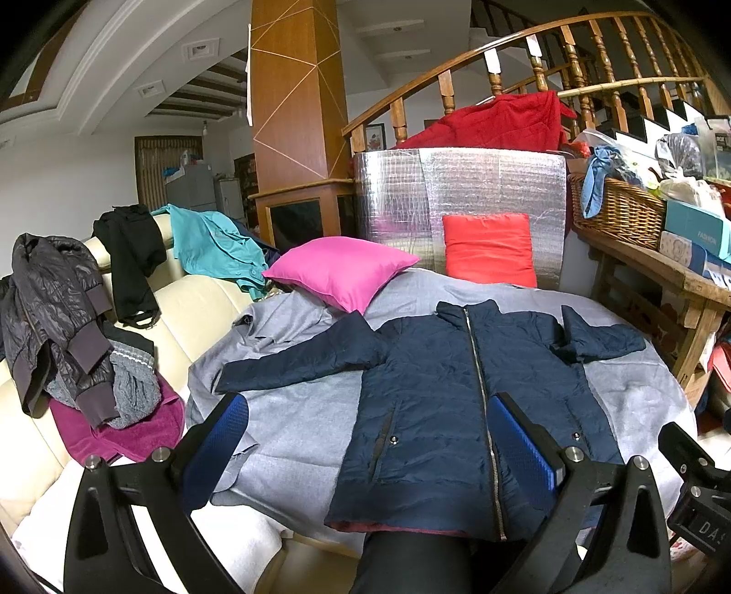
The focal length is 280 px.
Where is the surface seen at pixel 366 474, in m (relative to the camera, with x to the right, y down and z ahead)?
(0.001, 0.222, 0.342)

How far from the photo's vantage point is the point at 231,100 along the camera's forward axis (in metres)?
3.061

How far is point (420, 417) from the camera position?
0.426 meters

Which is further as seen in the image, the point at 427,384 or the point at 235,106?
the point at 235,106

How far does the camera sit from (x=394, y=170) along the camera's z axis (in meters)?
1.157

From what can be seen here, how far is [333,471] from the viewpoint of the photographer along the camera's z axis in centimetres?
37.9

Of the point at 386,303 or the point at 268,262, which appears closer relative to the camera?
the point at 386,303

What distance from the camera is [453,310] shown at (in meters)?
0.706

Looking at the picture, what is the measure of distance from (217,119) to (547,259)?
17.460 ft

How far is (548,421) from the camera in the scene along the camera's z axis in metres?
0.363

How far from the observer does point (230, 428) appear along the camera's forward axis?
9.3cm

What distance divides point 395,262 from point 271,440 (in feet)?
2.151

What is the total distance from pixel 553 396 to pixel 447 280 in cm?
62.4

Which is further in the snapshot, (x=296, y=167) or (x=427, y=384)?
(x=296, y=167)

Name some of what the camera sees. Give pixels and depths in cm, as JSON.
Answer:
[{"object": "grey sheet", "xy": [292, 430], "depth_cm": 45.3}, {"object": "navy jacket", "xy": [438, 402], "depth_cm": 45.4}, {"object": "pink cushion", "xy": [342, 270], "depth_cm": 80.9}]

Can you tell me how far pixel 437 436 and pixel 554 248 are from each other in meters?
1.130

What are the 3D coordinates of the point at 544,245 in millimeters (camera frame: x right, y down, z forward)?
(827, -315, 1075)

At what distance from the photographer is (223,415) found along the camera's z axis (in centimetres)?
8.9
